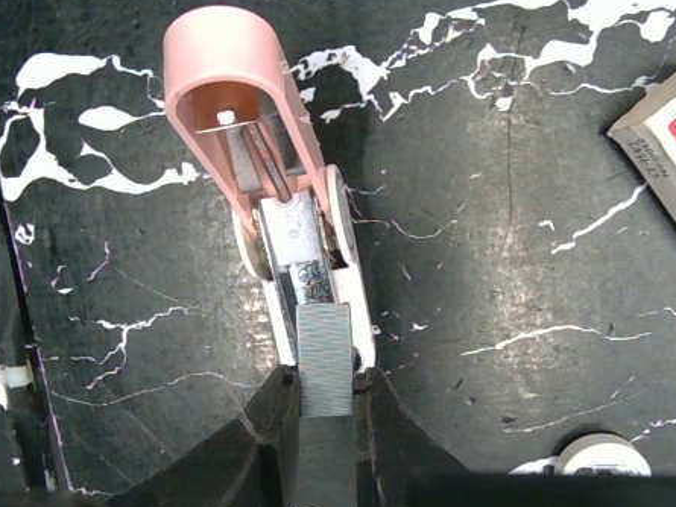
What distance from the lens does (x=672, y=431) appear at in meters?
0.190

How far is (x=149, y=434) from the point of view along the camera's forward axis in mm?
205

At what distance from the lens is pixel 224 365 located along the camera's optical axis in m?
0.199

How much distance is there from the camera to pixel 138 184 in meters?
0.193

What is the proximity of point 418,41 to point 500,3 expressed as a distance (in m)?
0.023

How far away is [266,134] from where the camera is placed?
13.6cm

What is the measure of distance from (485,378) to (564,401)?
2.5 cm

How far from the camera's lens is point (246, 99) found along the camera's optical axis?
124 millimetres

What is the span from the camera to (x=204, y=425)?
0.666 ft

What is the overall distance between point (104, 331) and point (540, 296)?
0.130 metres

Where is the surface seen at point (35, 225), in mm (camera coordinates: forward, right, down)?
(197, -89, -8)

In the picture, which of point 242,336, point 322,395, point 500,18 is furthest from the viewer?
point 242,336

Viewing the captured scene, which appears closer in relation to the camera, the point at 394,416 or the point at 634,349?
the point at 394,416

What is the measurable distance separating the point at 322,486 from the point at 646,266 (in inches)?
4.62

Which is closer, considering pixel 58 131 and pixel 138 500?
pixel 138 500

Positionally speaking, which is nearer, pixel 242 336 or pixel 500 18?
pixel 500 18

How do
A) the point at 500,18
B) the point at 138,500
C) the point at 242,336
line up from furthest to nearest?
the point at 242,336 > the point at 500,18 > the point at 138,500

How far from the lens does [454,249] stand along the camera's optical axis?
18.7 cm

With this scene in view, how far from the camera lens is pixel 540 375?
19.1cm

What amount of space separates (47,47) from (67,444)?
0.119 metres

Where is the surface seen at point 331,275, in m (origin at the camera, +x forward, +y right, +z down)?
(0.182, -0.001, 0.006)

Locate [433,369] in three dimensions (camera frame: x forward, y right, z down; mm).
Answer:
(194, 29, 35)

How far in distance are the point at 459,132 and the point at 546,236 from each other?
0.124ft
